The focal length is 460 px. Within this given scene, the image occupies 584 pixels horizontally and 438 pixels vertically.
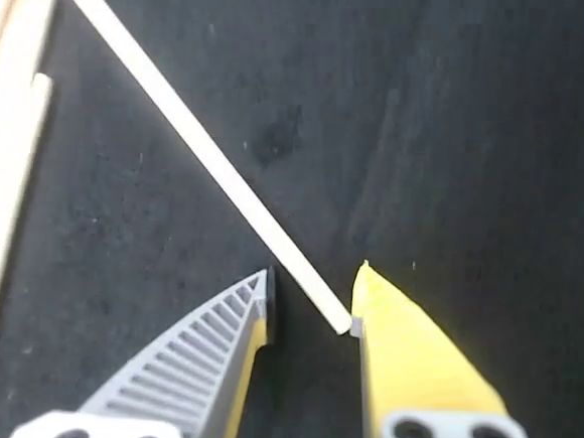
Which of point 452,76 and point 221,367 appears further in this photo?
point 452,76

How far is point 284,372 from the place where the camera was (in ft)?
0.410

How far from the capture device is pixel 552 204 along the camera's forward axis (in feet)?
0.408

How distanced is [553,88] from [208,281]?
4.22 inches

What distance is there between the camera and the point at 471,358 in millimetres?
126

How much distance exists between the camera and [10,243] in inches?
4.91

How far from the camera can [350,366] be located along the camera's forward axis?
0.125 meters

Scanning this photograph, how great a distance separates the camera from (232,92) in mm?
124

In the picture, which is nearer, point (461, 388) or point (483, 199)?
point (461, 388)

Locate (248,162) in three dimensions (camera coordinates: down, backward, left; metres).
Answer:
(-0.015, -0.125, 0.012)

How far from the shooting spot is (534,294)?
0.125 m

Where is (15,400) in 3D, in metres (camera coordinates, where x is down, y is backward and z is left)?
(0.050, -0.127, 0.076)

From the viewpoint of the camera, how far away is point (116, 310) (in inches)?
5.00

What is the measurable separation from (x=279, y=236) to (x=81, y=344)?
62mm

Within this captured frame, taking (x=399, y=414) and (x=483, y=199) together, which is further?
(x=483, y=199)

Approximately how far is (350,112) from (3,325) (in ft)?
0.365

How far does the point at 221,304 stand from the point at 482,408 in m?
0.060

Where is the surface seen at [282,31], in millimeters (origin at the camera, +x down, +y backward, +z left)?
(-50, -123, 3)

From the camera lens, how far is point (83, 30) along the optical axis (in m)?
0.123

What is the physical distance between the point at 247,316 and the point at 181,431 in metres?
0.034

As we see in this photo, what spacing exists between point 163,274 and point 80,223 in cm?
2.6
